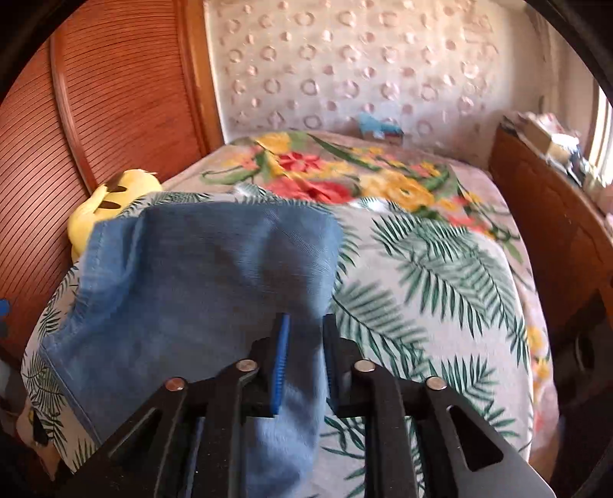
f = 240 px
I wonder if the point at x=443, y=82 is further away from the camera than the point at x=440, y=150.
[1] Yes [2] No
[2] No
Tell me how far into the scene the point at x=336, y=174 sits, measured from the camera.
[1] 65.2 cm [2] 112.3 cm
[2] 112.3 cm
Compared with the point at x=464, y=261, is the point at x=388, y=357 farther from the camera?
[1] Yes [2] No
[2] No
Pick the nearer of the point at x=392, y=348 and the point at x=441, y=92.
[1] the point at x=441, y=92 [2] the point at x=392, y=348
[2] the point at x=392, y=348
